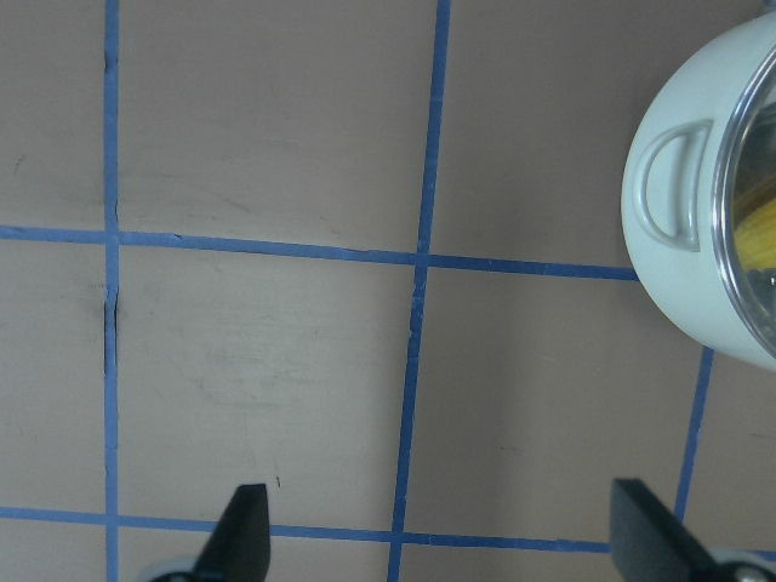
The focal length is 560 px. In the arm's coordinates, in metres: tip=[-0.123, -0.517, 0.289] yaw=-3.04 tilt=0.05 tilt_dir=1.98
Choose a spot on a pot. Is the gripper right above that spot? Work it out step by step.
Pot: pixel (699, 184)
Spot straight below the gripper: (401, 311)
Gap right in the image ≈ 0.160 m
Gap up in the image ≈ 0.092 m
Image right, in the arm's axes = (cos(yaw), sin(yaw)) = (cos(-3.04), sin(-3.04)) = (-0.995, -0.101)
Image up, in the arm's axes = (-sin(yaw), cos(yaw)) = (0.101, -0.995)
Move = gap right × image right + gap up × image up = 0.160 × (-0.995, -0.101) + 0.092 × (0.101, -0.995) = (-0.150, -0.108) m
Target = tip + move = (-0.123, -0.517) + (-0.150, -0.108) = (-0.273, -0.625) m
Distance to move = √((-0.150)² + (-0.108)²) = 0.185 m
Lined up (within 0.02 m)? 0.185 ≥ 0.02, so no
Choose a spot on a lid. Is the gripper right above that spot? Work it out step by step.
Lid: pixel (755, 215)
Spot straight below the gripper: (401, 311)
Gap right in the image ≈ 0.234 m
Gap up in the image ≈ 0.074 m
Image right, in the arm's axes = (cos(yaw), sin(yaw)) = (cos(-3.04), sin(-3.04)) = (-0.995, -0.101)
Image up, in the arm's axes = (-sin(yaw), cos(yaw)) = (0.101, -0.995)
Move = gap right × image right + gap up × image up = 0.234 × (-0.995, -0.101) + 0.074 × (0.101, -0.995) = (-0.225, -0.097) m
Target = tip + move = (-0.123, -0.517) + (-0.225, -0.097) = (-0.348, -0.614) m
Distance to move = √((-0.225)² + (-0.097)²) = 0.245 m
Lined up (within 0.02 m)? 0.245 ≥ 0.02, so no
